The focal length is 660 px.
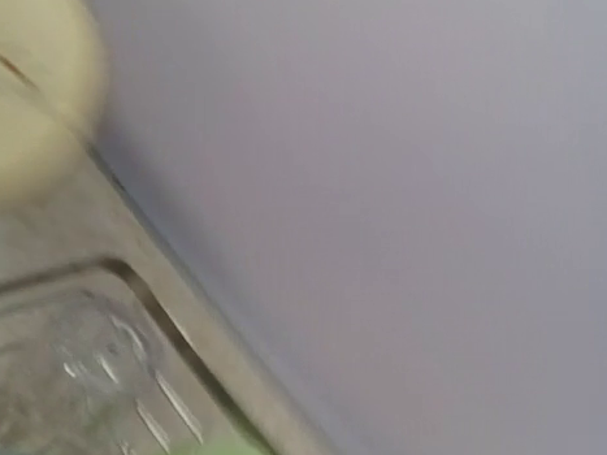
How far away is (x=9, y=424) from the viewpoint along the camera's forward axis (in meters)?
0.399

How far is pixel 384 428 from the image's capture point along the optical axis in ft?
1.968

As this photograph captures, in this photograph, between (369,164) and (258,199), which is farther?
(258,199)

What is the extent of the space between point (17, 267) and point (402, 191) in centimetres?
31.1

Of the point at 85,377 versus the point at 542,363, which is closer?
the point at 85,377

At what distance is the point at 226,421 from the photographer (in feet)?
1.707

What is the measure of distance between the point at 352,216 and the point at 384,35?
0.504ft

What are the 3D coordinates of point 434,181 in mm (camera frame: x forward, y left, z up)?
(525, -105, 37)

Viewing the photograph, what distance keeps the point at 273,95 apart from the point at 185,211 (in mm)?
152

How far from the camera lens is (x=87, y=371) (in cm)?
47.0

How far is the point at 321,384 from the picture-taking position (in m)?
0.619

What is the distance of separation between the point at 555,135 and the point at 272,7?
0.860 feet

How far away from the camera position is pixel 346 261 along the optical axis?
1.894ft

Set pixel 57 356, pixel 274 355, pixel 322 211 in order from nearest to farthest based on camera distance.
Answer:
pixel 57 356 → pixel 322 211 → pixel 274 355

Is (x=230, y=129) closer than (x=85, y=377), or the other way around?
(x=85, y=377)

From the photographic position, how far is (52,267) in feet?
1.686

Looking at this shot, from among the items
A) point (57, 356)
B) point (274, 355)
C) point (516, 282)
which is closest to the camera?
point (57, 356)

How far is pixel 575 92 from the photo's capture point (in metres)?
0.461

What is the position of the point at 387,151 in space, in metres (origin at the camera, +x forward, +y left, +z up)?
(0.537, -0.069, 0.062)

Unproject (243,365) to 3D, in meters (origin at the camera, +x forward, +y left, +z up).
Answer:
(0.579, 0.053, -0.122)

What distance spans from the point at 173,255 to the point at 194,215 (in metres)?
0.044

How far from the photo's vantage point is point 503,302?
1.708 ft

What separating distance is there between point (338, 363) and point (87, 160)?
12.22 inches
